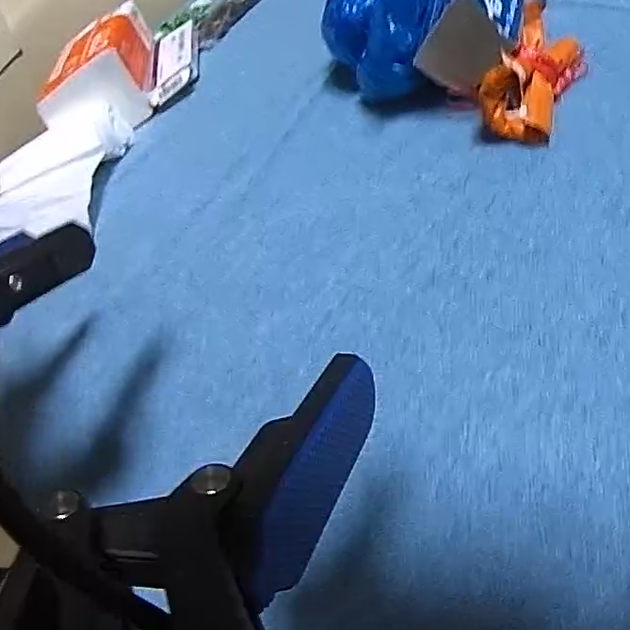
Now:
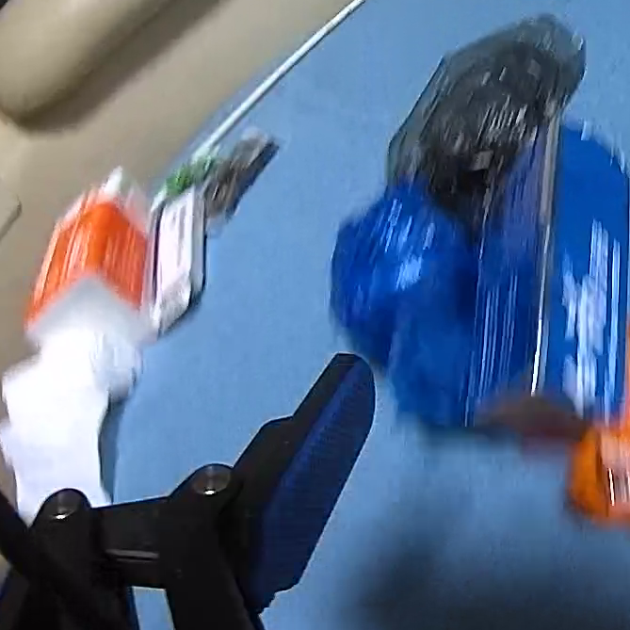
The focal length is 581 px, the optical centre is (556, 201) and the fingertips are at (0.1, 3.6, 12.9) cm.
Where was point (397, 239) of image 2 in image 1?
out of view
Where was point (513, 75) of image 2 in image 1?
out of view
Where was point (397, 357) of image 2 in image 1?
[369, 45]
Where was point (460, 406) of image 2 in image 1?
[409, 65]
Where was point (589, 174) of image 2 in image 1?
out of view
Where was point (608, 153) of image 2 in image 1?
out of view
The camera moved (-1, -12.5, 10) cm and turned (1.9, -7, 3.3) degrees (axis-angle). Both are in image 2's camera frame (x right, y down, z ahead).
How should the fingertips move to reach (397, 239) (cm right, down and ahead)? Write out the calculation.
In image 1: out of view, so can't triangulate
Estimated depth ≈ 20.9 cm
Right of the camera ≈ -5.9 cm
Down from the camera ≈ 1.4 cm
Offset = (right, down, depth) - fingertips = (-5.9, 1.4, 20.9) - (0.1, 3.6, 12.9) = (-6.0, -2.2, 8.0) cm
Is that point where the fingertips would close? no
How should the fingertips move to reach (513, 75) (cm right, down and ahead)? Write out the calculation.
In image 1: out of view, so can't triangulate
Estimated depth ≈ 23.7 cm
Right of the camera = (x - centre x) * depth / focal length = (513 - 556) * 23.7 / 581 = -1.8 cm
Down from the camera = (y - centre y) * depth / focal length = (75 - 201) * 23.7 / 581 = -5.1 cm
Offset = (right, down, depth) - fingertips = (-1.8, -5.1, 23.7) - (0.1, 3.6, 12.9) = (-1.9, -8.7, 10.8) cm
Is that point where the fingertips would close? no
